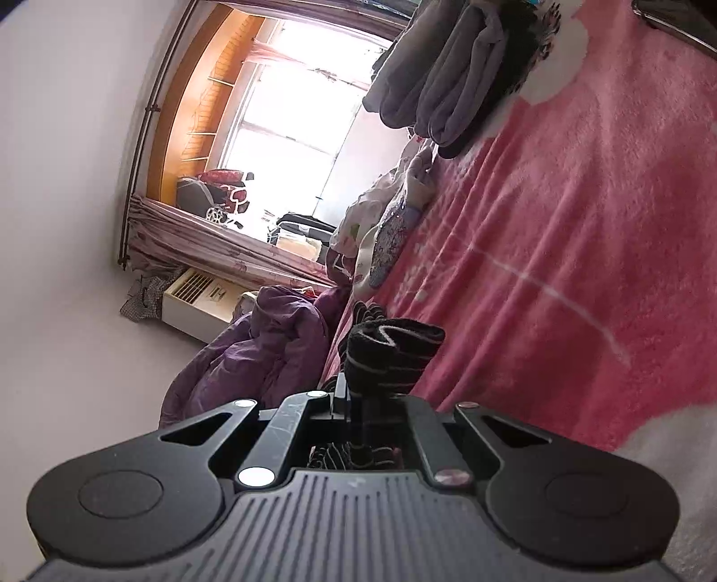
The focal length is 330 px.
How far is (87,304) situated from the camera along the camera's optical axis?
2.03m

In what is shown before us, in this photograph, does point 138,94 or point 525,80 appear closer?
point 525,80

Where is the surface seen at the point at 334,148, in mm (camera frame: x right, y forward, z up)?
(-216, 3321, 1652)

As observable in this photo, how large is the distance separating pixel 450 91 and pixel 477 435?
0.35 meters

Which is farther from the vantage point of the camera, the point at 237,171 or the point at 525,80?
the point at 237,171

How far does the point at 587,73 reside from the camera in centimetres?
12.6

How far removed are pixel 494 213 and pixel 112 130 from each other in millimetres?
2701

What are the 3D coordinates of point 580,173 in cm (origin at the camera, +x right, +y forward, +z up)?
(11.0, 12.6, 6.3)

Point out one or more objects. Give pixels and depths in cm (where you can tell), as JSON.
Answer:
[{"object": "pink blanket", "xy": [560, 233], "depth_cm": 13.3}, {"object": "striped garment", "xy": [390, 354]}]

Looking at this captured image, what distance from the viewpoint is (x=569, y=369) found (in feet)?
0.35

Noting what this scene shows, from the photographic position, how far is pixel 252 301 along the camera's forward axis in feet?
5.47

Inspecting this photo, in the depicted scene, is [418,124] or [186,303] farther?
[186,303]

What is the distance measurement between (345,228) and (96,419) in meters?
1.86

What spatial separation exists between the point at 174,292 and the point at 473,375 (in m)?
2.47

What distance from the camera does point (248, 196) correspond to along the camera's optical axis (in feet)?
10.91

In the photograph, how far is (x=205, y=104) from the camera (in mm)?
2733

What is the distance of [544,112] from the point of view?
0.572 ft

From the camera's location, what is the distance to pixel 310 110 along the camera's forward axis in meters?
3.14
